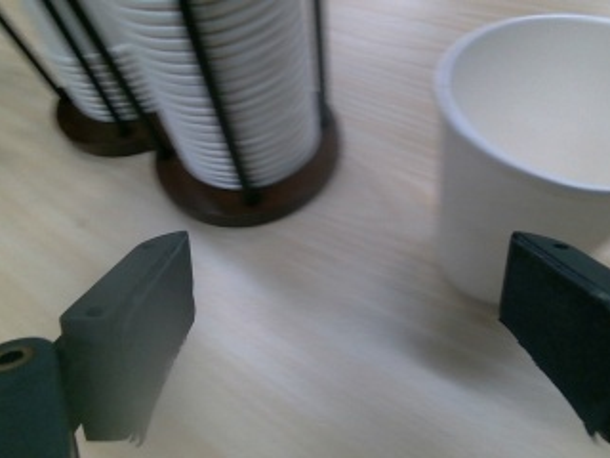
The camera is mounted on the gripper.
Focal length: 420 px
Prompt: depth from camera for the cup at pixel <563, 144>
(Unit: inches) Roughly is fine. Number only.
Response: 6

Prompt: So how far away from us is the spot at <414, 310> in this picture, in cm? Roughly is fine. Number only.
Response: 18

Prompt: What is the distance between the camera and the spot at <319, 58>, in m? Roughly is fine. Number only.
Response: 0.19

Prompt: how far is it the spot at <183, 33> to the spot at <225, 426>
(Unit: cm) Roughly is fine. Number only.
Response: 14

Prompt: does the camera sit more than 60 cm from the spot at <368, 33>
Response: No.

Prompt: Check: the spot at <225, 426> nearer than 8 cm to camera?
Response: No.

